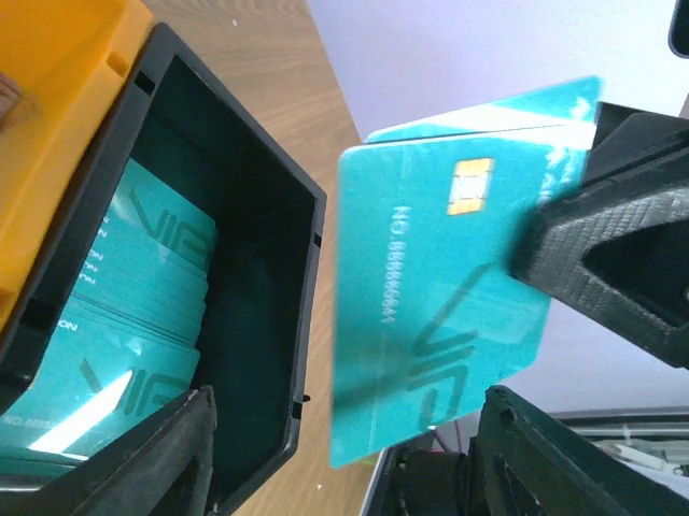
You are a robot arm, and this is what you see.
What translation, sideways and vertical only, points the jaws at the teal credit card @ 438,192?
Shift 0.7 in right and 2.0 in up.
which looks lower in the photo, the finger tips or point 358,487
In the photo, point 358,487 appears lower than the finger tips.
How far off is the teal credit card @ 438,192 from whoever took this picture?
The camera is 3.0 in from the teal credit card @ 438,192.
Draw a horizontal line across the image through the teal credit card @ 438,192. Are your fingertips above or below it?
In the image, the fingertips are below the teal credit card @ 438,192.
